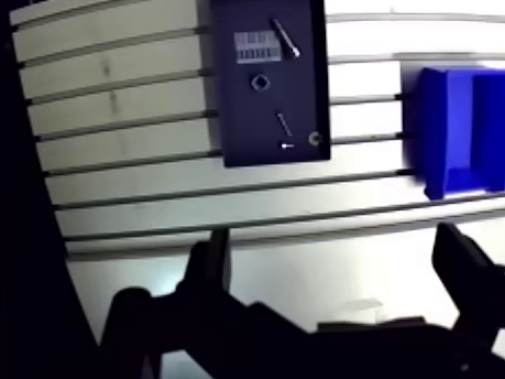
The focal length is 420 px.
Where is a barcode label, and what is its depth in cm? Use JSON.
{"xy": [256, 49], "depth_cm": 46.0}
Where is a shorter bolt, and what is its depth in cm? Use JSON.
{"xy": [284, 122], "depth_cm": 49.0}
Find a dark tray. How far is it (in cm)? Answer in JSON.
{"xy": [235, 119], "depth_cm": 49.1}
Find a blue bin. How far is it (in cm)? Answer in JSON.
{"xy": [469, 125], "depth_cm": 50.2}
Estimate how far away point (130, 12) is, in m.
0.45
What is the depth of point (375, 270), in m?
0.57
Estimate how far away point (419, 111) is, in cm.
49.6
